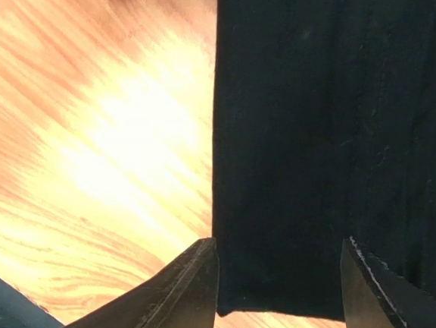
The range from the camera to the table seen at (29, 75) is 18.3 cm.
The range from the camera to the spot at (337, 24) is 16.7 cm.
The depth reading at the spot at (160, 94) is 18.0 cm.
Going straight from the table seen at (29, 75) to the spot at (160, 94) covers 4.6 cm.
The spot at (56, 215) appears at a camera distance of 19.1 cm.
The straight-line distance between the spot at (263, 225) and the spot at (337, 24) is 7.6 cm.
